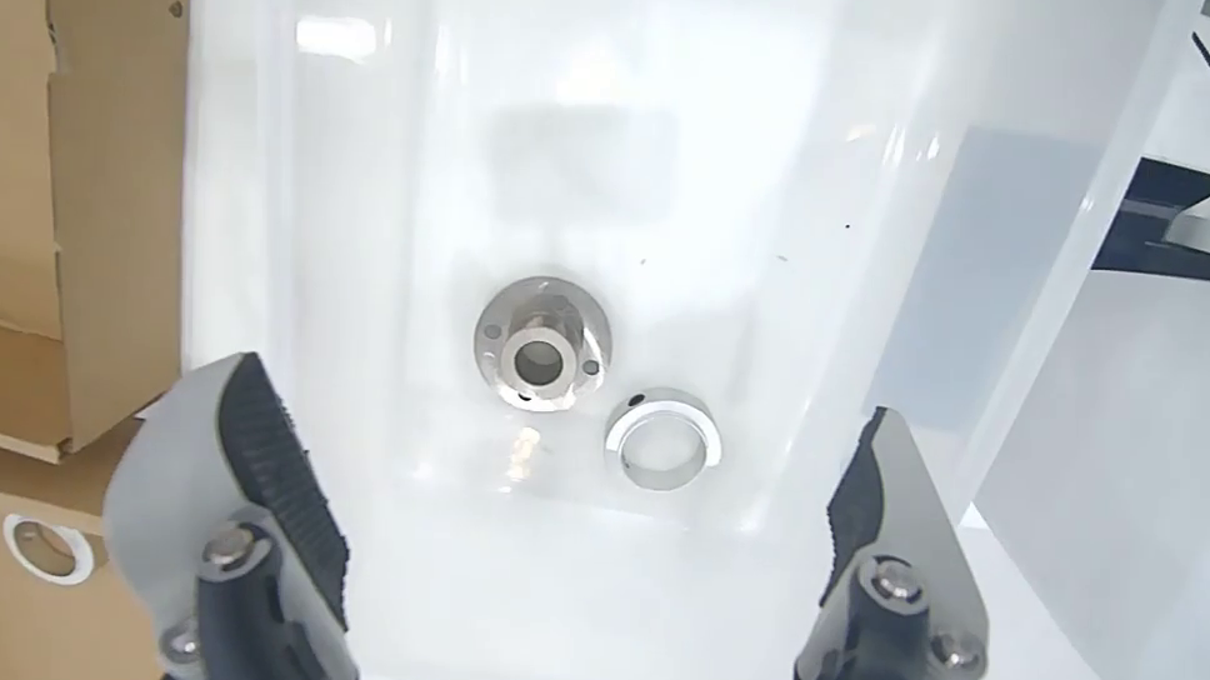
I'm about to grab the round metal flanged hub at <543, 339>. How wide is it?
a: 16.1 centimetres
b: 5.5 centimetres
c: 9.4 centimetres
b
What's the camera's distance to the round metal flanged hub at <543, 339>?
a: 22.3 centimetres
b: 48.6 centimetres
a
